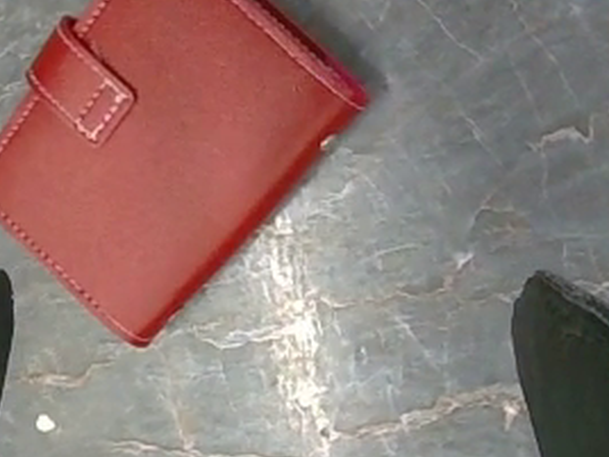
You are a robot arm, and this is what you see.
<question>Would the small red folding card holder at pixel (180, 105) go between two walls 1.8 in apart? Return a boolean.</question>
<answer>False</answer>
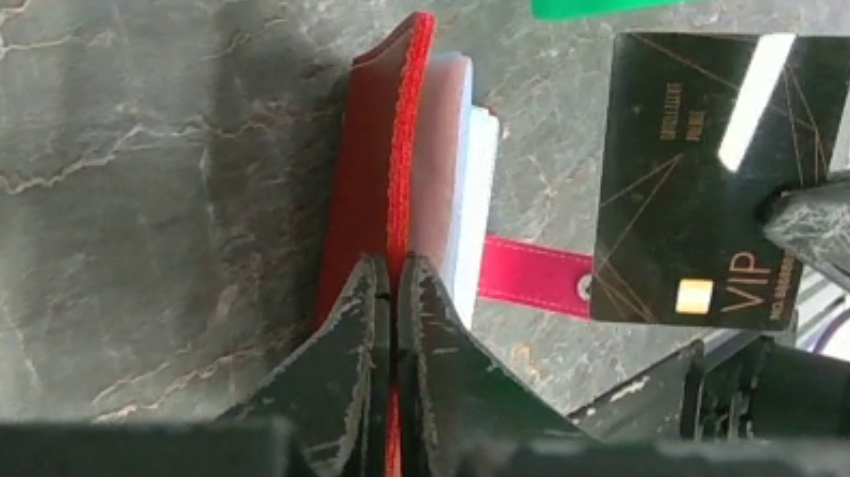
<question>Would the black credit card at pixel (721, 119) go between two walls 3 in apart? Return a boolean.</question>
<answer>True</answer>
